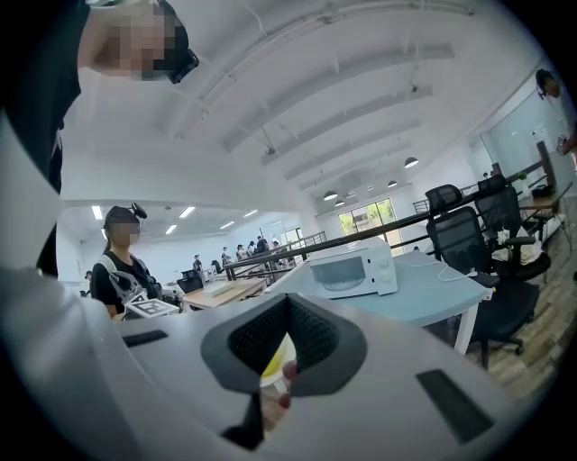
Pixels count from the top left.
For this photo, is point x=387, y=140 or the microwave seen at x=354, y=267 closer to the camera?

That would be the microwave seen at x=354, y=267.

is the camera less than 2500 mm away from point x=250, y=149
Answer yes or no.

no

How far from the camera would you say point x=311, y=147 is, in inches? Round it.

About 165 in.

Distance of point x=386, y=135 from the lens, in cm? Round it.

Around 381 cm.

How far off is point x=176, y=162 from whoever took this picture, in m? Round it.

About 1.93 m.

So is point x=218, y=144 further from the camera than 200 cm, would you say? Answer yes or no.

yes

